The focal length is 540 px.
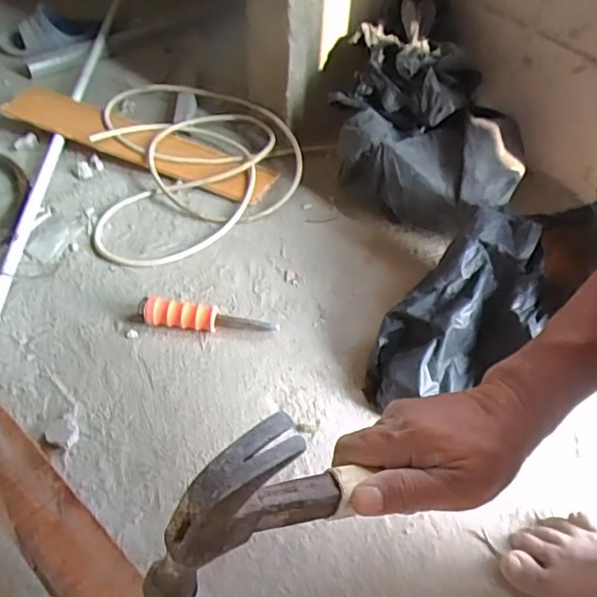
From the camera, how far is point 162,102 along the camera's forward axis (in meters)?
1.027

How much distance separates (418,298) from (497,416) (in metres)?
0.312

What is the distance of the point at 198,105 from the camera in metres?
1.029

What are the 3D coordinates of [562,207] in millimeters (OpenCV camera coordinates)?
(426, -147, 879)

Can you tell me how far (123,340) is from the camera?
663 millimetres

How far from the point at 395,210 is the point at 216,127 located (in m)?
0.369

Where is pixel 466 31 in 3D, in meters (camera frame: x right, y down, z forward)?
(0.256, -0.407, 0.831)

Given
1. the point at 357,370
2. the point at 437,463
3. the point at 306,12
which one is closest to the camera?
the point at 437,463

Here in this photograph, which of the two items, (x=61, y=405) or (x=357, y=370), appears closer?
(x=61, y=405)

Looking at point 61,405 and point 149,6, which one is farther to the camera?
point 149,6

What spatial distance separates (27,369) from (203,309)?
210 millimetres

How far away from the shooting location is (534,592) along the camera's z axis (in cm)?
49.4

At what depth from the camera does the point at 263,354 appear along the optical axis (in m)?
0.664

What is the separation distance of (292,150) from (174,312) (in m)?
0.400

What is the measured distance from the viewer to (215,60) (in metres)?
1.125

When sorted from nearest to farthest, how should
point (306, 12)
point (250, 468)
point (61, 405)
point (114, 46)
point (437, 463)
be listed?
point (250, 468) < point (437, 463) < point (61, 405) < point (306, 12) < point (114, 46)

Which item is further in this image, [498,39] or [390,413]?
[498,39]

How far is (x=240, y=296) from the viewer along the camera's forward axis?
2.396 feet

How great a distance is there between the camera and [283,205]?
843 millimetres

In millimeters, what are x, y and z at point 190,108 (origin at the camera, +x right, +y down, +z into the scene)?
(-205, -361, 1033)

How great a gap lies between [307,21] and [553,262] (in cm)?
49.6

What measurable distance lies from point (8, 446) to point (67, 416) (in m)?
0.119

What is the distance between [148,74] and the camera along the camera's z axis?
46.43 inches
